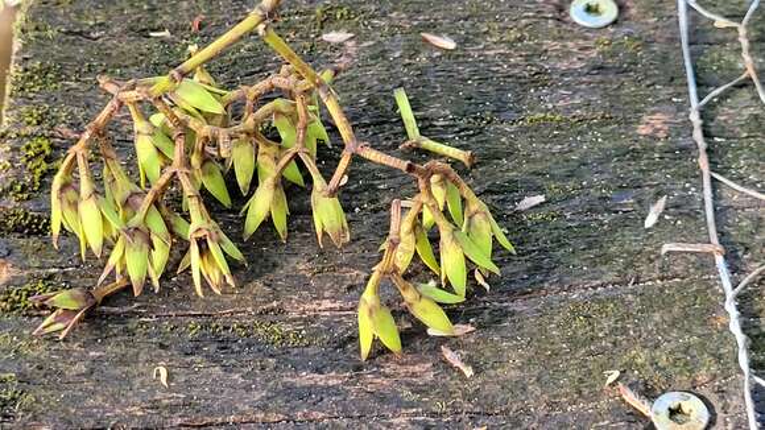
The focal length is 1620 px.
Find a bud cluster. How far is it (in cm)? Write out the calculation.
Location: (261, 174)
Endpoints: (63, 166), (495, 222)
Apparent span = sqrt((495 - 63)^2 + (222 - 166)^2) = 436 px
True span: about 9.0 cm
Distance = focal length * true span / apparent span = 1620 * 9.0 / 436 = 33.4 cm
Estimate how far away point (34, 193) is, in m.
0.353
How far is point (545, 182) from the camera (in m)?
0.359
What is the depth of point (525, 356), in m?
0.330
